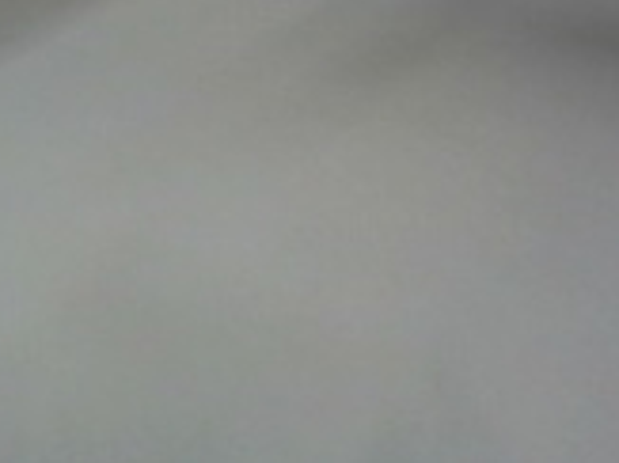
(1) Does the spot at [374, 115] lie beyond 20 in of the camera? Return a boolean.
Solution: false
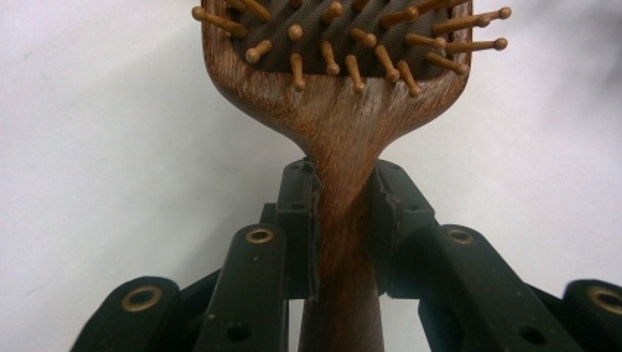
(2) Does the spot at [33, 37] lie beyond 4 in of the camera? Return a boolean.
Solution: true
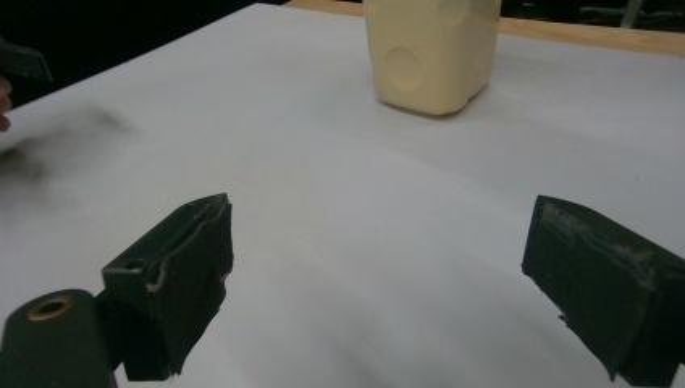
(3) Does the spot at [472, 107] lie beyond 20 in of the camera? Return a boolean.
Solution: false
